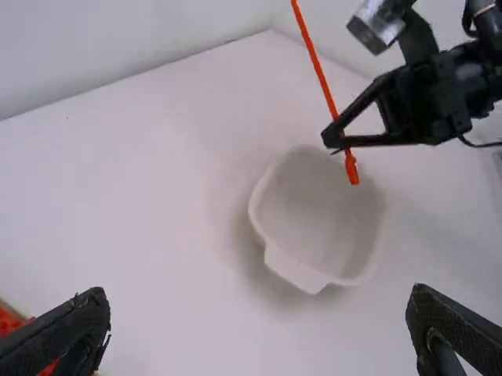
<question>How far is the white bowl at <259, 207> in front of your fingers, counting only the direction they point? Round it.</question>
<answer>22 centimeters</answer>
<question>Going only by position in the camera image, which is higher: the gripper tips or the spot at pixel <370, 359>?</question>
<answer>the gripper tips</answer>
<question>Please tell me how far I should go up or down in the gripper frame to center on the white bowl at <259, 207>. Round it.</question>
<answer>9 centimeters down</answer>
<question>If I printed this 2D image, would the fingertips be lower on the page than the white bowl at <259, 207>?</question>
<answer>yes</answer>
